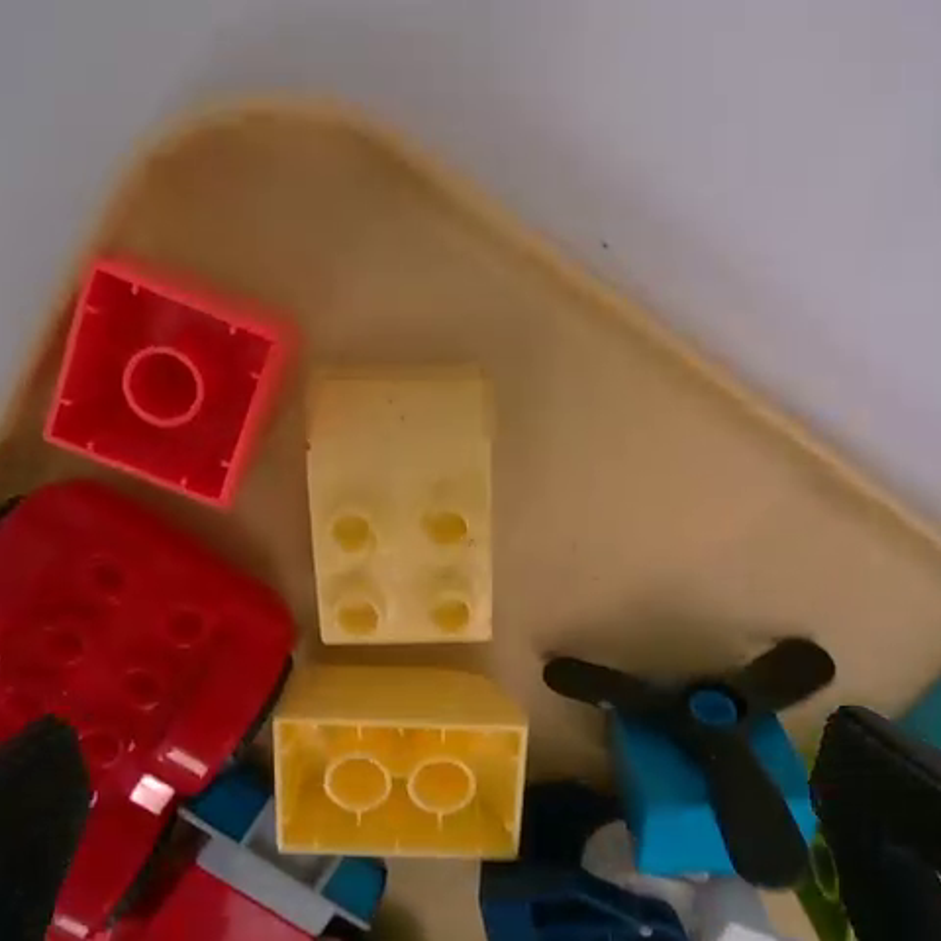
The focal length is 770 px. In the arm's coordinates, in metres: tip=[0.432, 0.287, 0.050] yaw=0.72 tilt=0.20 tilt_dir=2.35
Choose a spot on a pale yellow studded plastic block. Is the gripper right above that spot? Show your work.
Pale yellow studded plastic block: at (400, 500)
Where the gripper would land: (454, 601)
Offset right in the picture ≈ -0.010 m
Offset up in the picture ≈ 0.018 m
Picture right, in the arm's axes = (cos(yaw), sin(yaw)) = (cos(0.72), sin(0.72)) = (0.752, 0.659)
Picture up, in the arm's axes = (-sin(yaw), cos(yaw)) = (-0.659, 0.752)
Move = offset right · picture right + offset up · picture up = -0.010 · (0.752, 0.659) + 0.018 · (-0.659, 0.752) = (-0.019, 0.007) m
New position = tip + move = (0.432, 0.287) + (-0.019, 0.007) = (0.413, 0.294) m
Length of the move = √((-0.019)² + 0.007²) = 0.02025 m
Lined up (within 0.02 m)? 0.02025 ≥ 0.02, so no
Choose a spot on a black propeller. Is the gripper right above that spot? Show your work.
Black propeller: at (745, 794)
Where the gripper would land: (454, 601)
Offset right in the picture ≈ 0.051 m
Offset up in the picture ≈ -0.031 m
Picture right, in the arm's axes = (cos(yaw), sin(yaw)) = (cos(0.72), sin(0.72)) = (0.752, 0.659)
Picture up, in the arm's axes = (-sin(yaw), cos(yaw)) = (-0.659, 0.752)
Move = offset right · picture right + offset up · picture up = 0.051 · (0.752, 0.659) + (-0.031) · (-0.659, 0.752) = (0.059, 0.010) m
New position = tip + move = (0.432, 0.287) + (0.059, 0.010) = (0.491, 0.297) m
Length of the move = √(0.059² + 0.010²) = 0.060 m
Lined up (within 0.02 m)? 0.060 ≥ 0.02, so no
